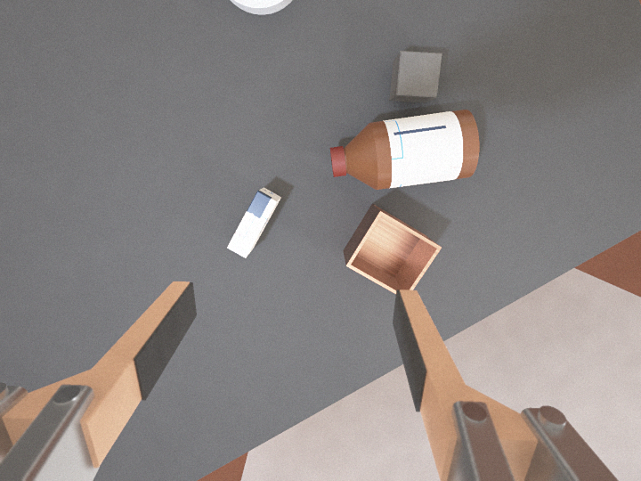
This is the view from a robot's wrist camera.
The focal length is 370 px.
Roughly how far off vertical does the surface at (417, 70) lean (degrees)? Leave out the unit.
90
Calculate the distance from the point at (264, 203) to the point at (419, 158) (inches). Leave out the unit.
6
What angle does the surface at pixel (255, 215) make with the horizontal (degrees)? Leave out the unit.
0
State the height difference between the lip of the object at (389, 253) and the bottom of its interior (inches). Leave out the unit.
2
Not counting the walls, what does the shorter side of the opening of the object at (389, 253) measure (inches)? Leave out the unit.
2
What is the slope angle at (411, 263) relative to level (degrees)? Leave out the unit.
90
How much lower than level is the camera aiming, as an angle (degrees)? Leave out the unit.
77
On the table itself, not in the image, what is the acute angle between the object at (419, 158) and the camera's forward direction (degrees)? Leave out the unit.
80
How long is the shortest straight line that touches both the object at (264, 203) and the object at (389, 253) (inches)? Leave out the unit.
4
